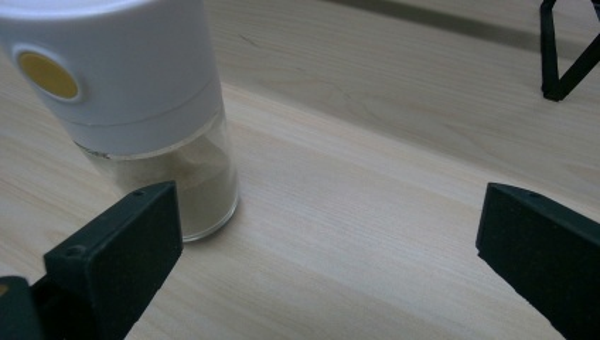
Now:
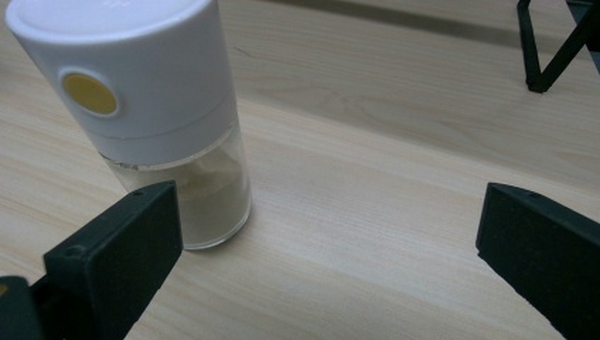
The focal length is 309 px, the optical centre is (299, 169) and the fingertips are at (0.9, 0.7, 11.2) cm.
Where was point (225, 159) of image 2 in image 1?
[210, 150]
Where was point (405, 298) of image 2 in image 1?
[389, 308]
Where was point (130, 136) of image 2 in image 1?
[99, 123]
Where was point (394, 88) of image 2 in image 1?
[400, 87]
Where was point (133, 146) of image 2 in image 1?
[104, 134]
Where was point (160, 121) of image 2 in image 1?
[129, 109]
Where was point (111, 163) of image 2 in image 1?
[86, 149]
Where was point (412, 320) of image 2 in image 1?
[394, 333]
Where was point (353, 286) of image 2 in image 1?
[336, 292]
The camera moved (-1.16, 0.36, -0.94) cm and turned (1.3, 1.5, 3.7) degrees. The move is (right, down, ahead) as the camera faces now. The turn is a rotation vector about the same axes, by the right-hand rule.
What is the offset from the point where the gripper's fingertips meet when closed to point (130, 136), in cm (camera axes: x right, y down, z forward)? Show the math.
Same point in image 1: (99, 123)
Lens distortion: small
With the camera's turn undone = (99, 123) rotated by (-1.3, -1.5, -3.7) degrees = (85, 143)
Parallax in x = 85 − 130 = -45 px
Pixels from centre = 85 − 299 = -214 px
Depth = (focal length × move right − pixels from centre × move ahead) ÷ parallax = (309 × (-1.16) − (-214) × (-0.94)) ÷ (-45) = (-358.44 − 201.16) ÷ (-45) = -559.6 ÷ (-45) = 12.4 cm
Right of the camera = (x − centre x) × depth ÷ focal length = (130 − 299) × 12.4 ÷ 309 = -6.8 cm
Down from the camera = (y − centre y) × depth ÷ focal length = (136 − 169) × 12.4 ÷ 309 = -1.3 cm
Offset = (right, down, depth) − fingertips = (-6.8, -1.3, 12.4) − (0.9, 0.7, 11.2) = (-7.7, -2.0, 1.2) cm
Between the fingers? no
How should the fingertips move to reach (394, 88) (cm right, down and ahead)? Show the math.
Same point in image 1: (400, 87)
Lens distortion: small
With the camera's turn undone = (400, 87) rotated by (-1.3, -1.5, -3.7) degrees = (385, 89)
Parallax in x = 385 − 394 = -9 px, too small to triangulate
Depth ≈ 33.7 cm
Right of the camera = (x − centre x) × depth ÷ focal length = (394 − 299) × 33.7 ÷ 309 = 10.4 cm
Down from the camera = (y − centre y) × depth ÷ focal length = (88 − 169) × 33.7 ÷ 309 = -8.8 cm
Offset = (right, down, depth) − fingertips = (10.4, -8.8, 33.7) − (0.9, 0.7, 11.2) = (9.5, -9.5, 22.5) cm
Between the fingers? no
